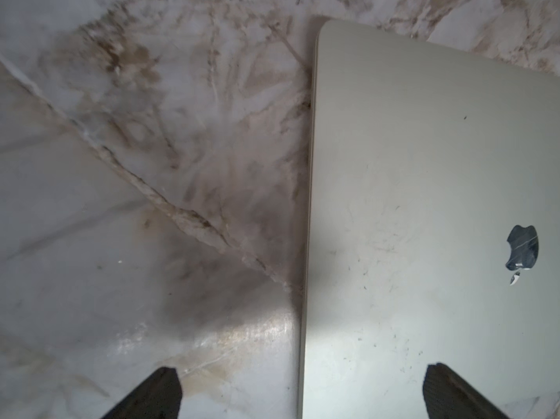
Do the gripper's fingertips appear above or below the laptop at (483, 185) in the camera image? The gripper's fingertips appear below the laptop at (483, 185) in the camera image.
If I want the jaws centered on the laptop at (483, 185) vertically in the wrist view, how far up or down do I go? 36 millimetres up in the tool frame.
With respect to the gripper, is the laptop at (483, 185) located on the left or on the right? For the laptop at (483, 185), it's right.
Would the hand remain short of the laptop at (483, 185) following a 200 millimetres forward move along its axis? Nope.
